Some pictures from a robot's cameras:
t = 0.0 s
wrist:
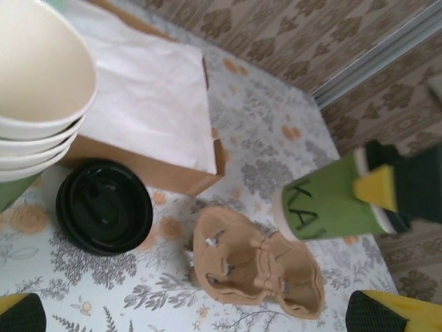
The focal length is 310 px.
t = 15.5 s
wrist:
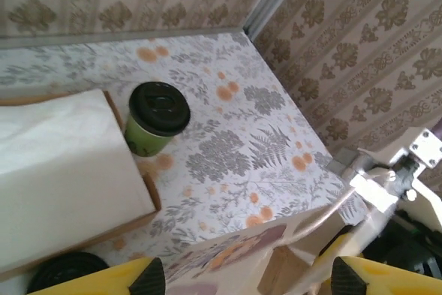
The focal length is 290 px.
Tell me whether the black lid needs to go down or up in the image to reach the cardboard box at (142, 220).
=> Down.
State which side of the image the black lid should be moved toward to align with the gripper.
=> Right.
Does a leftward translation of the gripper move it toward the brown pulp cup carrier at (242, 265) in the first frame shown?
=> No.
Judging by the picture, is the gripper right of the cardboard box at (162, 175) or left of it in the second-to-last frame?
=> Right.
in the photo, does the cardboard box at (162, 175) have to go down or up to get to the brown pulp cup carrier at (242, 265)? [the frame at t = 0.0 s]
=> Down.
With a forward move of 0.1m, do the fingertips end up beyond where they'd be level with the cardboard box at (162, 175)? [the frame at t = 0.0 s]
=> No.
